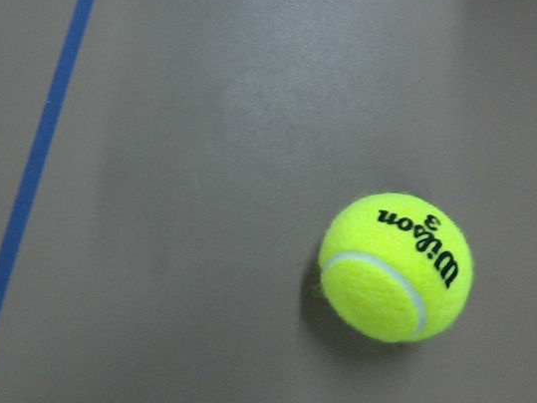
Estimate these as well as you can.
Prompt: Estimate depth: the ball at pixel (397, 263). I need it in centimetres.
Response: 19.3 cm

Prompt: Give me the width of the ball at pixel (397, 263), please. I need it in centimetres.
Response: 6.7 cm

